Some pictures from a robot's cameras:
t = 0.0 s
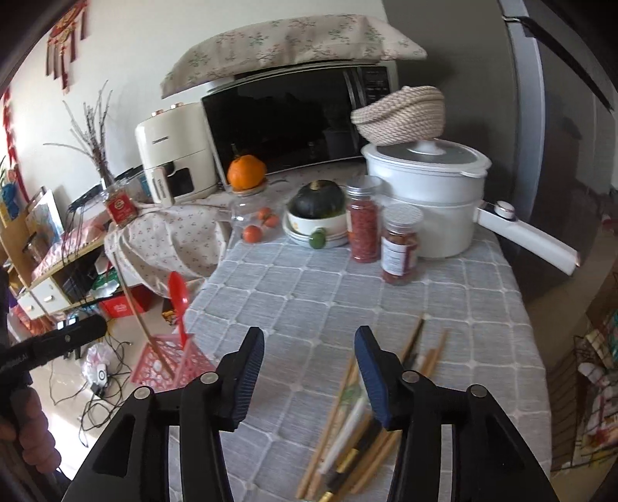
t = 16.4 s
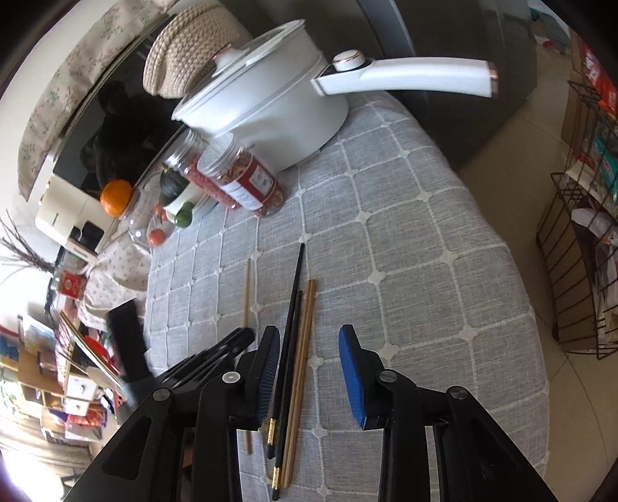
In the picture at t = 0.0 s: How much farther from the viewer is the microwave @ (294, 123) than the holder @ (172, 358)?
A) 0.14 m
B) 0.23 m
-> B
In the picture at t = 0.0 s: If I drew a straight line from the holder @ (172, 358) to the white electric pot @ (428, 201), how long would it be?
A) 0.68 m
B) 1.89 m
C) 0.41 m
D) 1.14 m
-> C
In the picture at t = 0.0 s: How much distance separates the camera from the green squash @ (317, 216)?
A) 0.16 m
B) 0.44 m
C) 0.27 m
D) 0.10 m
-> B
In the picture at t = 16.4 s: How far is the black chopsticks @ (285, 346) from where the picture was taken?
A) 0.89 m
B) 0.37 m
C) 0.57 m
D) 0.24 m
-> D
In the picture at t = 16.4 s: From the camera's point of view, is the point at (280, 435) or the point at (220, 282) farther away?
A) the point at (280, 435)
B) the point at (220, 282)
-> B
